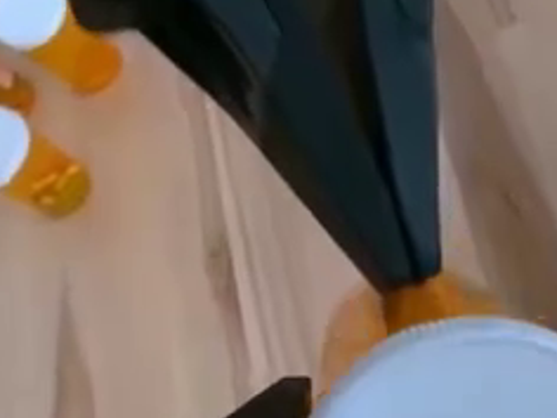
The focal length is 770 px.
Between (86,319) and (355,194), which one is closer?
(355,194)

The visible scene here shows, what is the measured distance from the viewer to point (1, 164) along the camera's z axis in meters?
0.43

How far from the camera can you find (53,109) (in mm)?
516

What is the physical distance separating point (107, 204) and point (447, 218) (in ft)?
0.67

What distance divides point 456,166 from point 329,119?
0.984 ft

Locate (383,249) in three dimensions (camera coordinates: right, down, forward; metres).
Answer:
(0.017, 0.006, 0.119)

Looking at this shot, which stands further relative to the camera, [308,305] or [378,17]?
[308,305]

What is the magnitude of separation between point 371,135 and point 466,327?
4.3cm

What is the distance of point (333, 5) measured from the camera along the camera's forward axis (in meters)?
0.12

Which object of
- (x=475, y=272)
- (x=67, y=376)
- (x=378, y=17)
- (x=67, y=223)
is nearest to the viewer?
(x=378, y=17)

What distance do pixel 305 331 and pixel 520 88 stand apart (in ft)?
0.56

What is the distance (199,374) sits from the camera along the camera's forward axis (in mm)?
417

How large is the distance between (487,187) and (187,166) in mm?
176

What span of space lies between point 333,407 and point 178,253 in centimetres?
36.8

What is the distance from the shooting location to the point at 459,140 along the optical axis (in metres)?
0.41

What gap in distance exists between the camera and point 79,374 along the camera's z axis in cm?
44.4

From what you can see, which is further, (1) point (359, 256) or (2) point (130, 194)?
(2) point (130, 194)

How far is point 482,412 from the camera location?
81mm

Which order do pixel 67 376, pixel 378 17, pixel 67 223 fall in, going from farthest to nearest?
pixel 67 223 > pixel 67 376 > pixel 378 17

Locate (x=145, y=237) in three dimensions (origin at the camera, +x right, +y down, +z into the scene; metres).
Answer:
(-0.074, 0.017, 0.458)

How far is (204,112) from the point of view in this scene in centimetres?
47.3

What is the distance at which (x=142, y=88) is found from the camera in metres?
0.50

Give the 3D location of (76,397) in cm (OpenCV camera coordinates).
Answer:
(-10.9, 10.5, 43.9)
